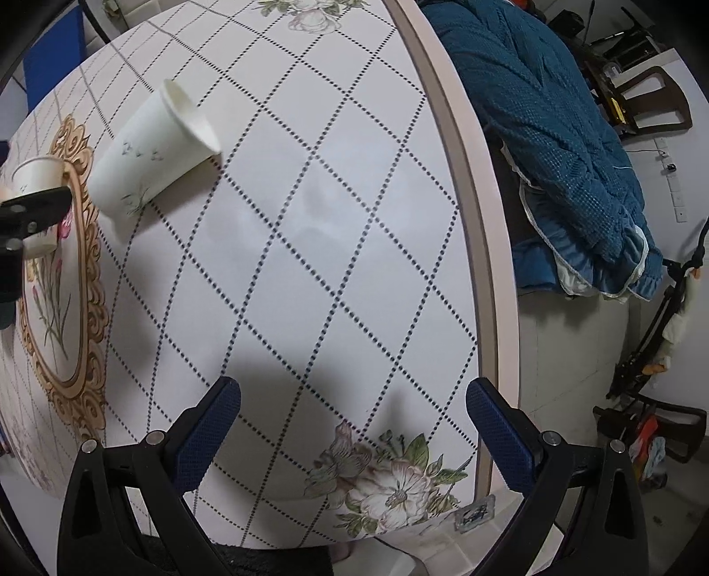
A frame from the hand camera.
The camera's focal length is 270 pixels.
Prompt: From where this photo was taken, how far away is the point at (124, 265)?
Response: approx. 0.159m

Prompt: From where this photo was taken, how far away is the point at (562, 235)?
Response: approx. 0.612m

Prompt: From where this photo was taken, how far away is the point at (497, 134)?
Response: approx. 0.676m

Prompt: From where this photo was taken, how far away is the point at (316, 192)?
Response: approx. 0.174m

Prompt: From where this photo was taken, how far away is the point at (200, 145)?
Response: approx. 0.122m

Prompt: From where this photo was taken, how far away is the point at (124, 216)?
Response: approx. 0.155m

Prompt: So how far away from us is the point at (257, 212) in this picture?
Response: approx. 0.171m

